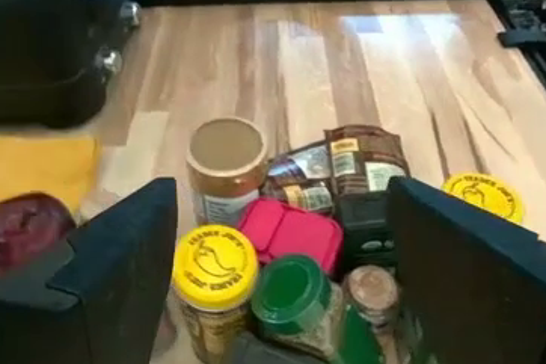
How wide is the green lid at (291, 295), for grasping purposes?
1.7 inches
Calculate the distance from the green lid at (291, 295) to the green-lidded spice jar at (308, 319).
0.6 inches
